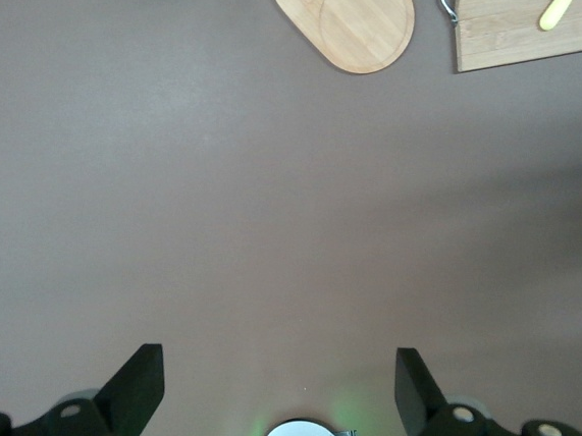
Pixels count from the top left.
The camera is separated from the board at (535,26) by 20.3 in.
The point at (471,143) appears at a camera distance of 22.7 in.
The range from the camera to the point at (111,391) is 4.7 in.
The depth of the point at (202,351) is 27.5 in.
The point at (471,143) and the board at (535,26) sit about 6.6 in from each other.
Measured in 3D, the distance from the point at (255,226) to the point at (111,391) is 20.2 in.
